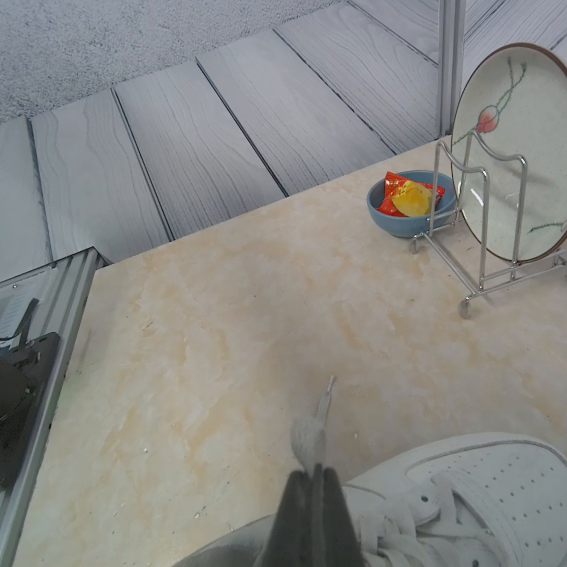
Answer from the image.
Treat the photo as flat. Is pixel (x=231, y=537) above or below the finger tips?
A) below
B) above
A)
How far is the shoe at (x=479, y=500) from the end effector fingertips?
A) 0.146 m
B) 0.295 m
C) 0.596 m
A)
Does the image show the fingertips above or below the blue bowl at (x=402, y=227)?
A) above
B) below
B)
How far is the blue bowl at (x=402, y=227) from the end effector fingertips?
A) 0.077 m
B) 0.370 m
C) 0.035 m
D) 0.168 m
B)
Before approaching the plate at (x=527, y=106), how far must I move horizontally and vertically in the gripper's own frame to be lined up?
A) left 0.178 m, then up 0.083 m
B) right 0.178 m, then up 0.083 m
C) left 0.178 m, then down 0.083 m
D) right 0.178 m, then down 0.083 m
B)
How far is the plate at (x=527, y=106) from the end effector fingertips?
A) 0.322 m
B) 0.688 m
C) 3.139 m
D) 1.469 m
A)
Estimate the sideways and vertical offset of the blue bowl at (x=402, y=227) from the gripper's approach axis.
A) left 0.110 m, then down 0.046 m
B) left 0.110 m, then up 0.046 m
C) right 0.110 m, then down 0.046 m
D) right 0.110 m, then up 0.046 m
C)
